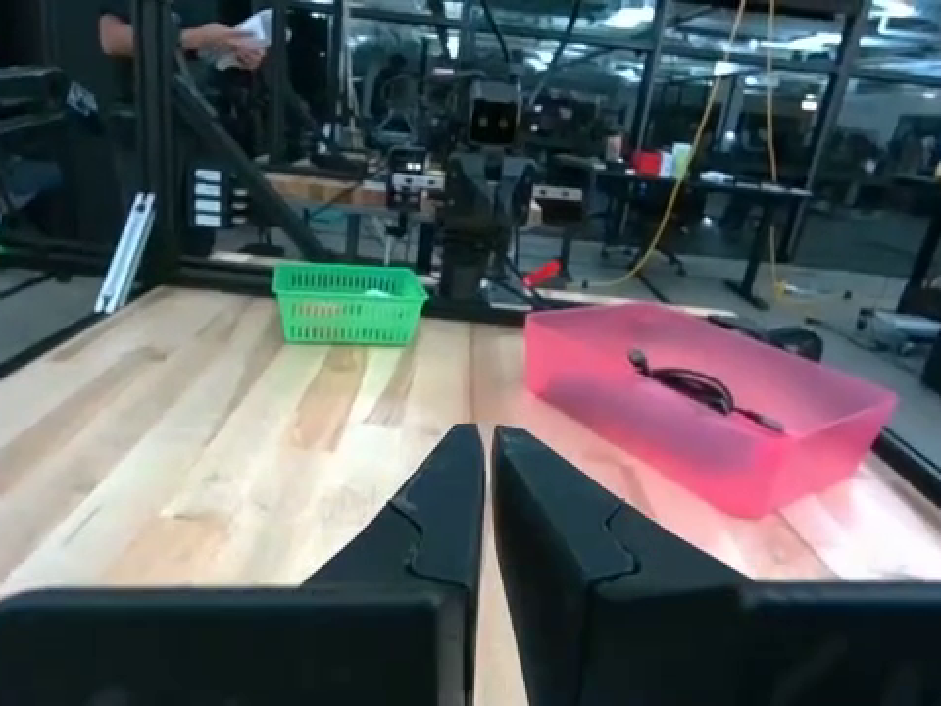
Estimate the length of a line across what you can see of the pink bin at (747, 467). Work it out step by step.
Real size: about 27.0 cm
Edge pixels: (526, 344), (856, 470)
Size in pixels = sqrt((856 - 526)^2 + (470 - 344)^2) = 353 px
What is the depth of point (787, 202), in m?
4.279
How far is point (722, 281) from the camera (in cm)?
452.2
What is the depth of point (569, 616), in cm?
6.5
